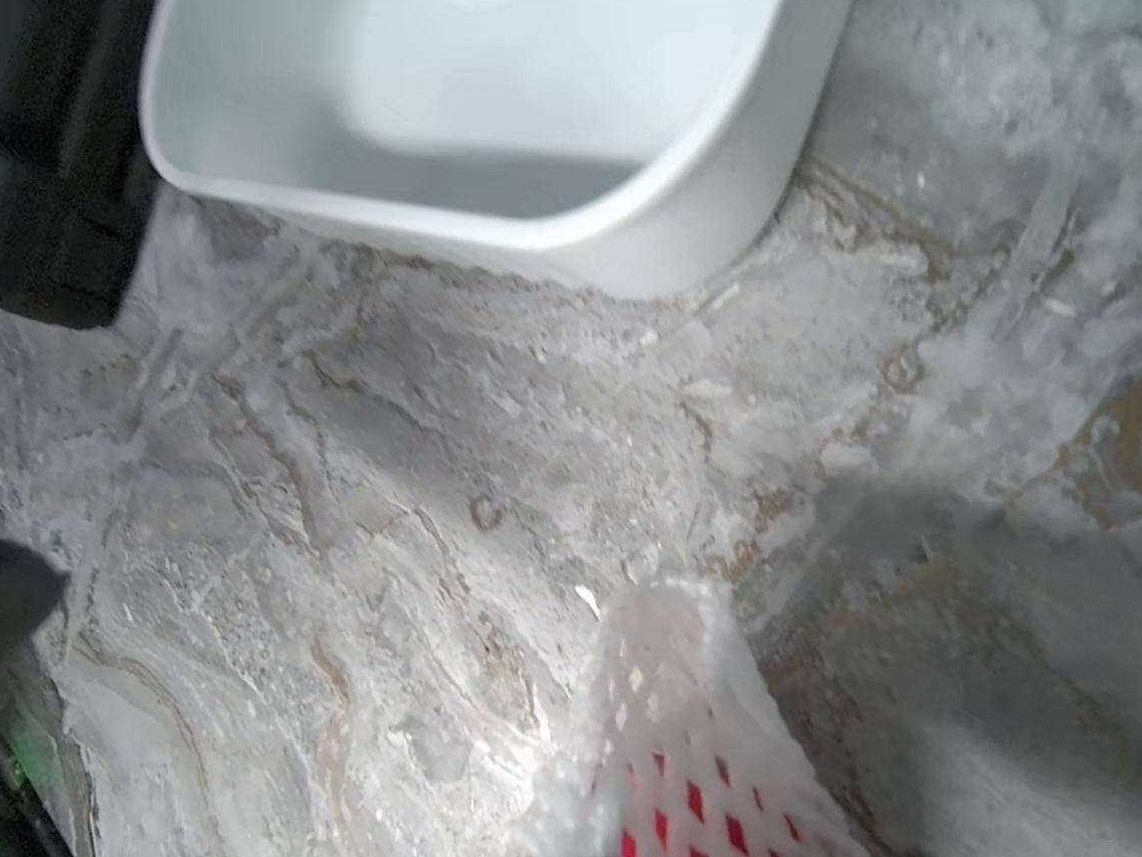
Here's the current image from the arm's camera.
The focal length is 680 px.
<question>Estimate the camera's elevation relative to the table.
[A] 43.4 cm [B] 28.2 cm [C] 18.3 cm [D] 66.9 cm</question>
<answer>[C]</answer>
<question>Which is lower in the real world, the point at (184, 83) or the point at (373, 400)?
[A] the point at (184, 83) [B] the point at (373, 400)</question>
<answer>[B]</answer>
